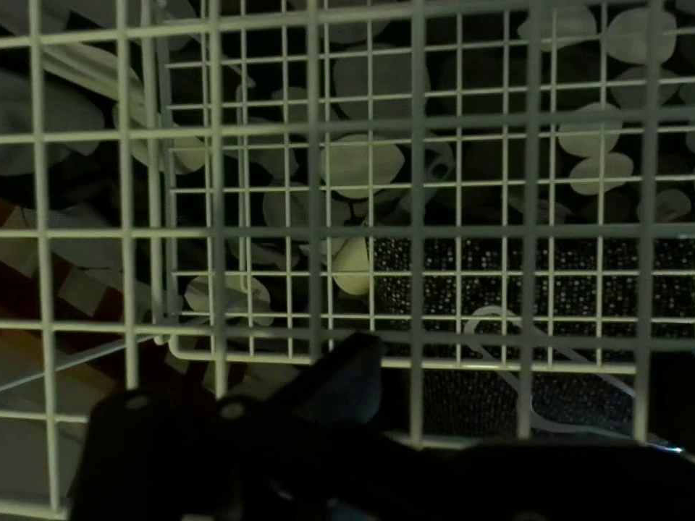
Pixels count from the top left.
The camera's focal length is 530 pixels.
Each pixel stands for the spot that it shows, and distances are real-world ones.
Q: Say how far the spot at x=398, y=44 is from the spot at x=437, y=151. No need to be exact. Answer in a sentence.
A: The spot at x=437, y=151 lies at a distance from the spot at x=398, y=44 of about 11 centimetres.
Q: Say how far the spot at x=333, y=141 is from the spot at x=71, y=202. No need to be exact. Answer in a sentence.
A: The spot at x=71, y=202 lies at a distance from the spot at x=333, y=141 of about 26 centimetres.
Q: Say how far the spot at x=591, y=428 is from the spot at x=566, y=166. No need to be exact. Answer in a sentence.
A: The spot at x=566, y=166 lies at a distance from the spot at x=591, y=428 of about 36 centimetres.
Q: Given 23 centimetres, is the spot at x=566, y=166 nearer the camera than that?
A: No
